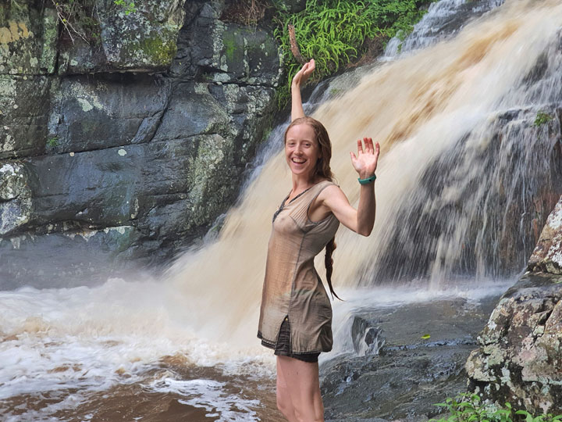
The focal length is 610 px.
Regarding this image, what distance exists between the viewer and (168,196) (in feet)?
25.0

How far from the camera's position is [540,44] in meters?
6.36

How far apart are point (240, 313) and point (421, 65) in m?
3.87

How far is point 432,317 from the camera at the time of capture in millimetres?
4523

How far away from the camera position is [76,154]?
7258 millimetres

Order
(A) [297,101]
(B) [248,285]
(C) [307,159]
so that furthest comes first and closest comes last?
(B) [248,285] > (A) [297,101] > (C) [307,159]

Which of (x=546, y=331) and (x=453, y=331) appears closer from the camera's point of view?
(x=546, y=331)

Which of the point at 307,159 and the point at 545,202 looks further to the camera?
the point at 545,202

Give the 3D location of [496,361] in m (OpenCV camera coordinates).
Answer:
(1.00, 0.69, 2.81)

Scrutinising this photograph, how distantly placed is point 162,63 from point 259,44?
1515mm

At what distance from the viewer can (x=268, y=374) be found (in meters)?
4.57

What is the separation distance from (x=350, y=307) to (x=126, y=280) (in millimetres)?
3315

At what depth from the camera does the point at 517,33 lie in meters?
6.84

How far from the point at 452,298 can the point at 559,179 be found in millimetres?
1422

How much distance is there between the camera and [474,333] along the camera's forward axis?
4090mm

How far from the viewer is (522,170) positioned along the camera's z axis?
215 inches

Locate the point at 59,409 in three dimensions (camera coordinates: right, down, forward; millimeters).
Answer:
(-1483, 1326, 4074)

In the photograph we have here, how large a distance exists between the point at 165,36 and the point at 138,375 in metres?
4.17

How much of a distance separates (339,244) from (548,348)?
3.51 metres

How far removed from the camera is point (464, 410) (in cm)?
281

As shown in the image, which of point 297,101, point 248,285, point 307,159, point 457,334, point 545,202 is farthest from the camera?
point 248,285

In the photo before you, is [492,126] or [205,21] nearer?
[492,126]

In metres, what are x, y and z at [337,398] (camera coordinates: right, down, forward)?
(0.34, 1.13, 3.66)
